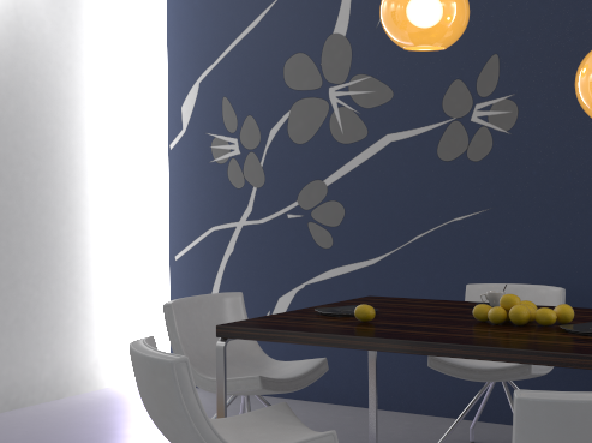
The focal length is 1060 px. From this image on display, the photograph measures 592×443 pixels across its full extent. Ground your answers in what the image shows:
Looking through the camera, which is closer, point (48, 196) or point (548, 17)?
point (548, 17)

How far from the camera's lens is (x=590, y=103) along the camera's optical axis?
12.1 feet

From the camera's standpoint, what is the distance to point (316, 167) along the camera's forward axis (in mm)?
6370

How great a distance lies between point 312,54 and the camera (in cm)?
636

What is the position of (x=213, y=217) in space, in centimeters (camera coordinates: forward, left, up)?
(685, 52, 2)

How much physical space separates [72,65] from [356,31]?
1843mm

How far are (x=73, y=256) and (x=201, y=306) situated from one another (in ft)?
6.76

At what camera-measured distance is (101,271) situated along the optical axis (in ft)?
23.0

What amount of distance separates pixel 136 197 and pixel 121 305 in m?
0.72

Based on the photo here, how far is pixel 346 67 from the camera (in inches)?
245

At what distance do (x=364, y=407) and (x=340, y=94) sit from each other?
184 cm

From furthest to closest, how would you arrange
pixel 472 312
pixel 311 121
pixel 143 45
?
1. pixel 143 45
2. pixel 311 121
3. pixel 472 312

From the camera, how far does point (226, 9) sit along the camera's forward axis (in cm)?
672

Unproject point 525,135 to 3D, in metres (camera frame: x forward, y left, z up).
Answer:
(5.58, -1.22, 0.46)

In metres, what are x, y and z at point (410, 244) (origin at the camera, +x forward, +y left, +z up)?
(6.02, -0.65, -0.13)

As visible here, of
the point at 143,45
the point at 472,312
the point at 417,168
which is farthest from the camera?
the point at 143,45

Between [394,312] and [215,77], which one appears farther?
[215,77]

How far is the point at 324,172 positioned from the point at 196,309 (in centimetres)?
166

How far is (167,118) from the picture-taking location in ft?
24.4

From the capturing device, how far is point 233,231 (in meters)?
6.75

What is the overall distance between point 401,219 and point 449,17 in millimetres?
2142

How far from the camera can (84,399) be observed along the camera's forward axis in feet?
22.1

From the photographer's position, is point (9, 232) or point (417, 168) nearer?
point (417, 168)
